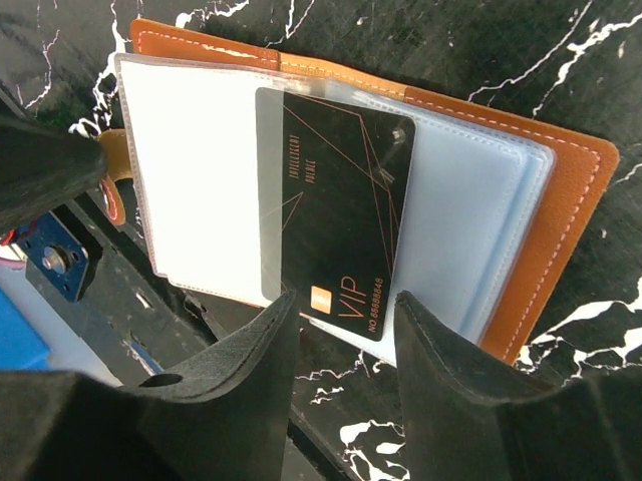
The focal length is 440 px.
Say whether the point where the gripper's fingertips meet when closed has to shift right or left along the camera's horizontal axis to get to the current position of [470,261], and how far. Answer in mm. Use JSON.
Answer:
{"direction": "right", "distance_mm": 37}

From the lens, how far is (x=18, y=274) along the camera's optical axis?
35.7cm

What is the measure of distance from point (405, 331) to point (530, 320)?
0.152 feet

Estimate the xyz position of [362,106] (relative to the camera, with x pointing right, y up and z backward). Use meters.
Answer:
(0.012, 0.038, -0.123)

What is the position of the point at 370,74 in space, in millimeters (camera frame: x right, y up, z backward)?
(15, 50, -132)

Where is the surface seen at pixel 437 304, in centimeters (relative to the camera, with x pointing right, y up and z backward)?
(3.9, -2.1, -14.1)

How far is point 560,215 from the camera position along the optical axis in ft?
0.374

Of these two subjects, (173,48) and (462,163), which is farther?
(173,48)

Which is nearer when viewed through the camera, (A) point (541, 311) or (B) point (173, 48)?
(A) point (541, 311)

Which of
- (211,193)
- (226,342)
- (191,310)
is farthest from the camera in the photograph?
(191,310)

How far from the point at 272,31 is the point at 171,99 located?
0.040 metres

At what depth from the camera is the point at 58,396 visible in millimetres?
34

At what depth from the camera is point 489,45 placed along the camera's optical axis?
111 millimetres

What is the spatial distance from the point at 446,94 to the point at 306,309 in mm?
95

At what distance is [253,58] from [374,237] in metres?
0.072

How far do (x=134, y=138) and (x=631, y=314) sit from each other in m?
0.165

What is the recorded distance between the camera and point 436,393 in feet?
0.236

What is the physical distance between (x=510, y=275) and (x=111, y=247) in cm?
23.1

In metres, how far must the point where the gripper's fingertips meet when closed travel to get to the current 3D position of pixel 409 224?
0.035

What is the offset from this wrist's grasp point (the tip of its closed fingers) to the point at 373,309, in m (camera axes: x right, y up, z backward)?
(0.011, -0.004, -0.007)

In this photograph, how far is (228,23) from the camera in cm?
15.2

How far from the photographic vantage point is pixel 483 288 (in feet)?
0.427

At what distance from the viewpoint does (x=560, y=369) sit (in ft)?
0.450

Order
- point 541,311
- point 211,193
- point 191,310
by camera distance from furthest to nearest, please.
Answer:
point 191,310, point 211,193, point 541,311

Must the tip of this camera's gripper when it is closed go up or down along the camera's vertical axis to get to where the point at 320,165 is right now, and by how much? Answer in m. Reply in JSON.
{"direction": "up", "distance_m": 0.044}

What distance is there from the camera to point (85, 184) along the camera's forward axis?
14.8cm

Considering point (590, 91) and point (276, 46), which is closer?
point (590, 91)
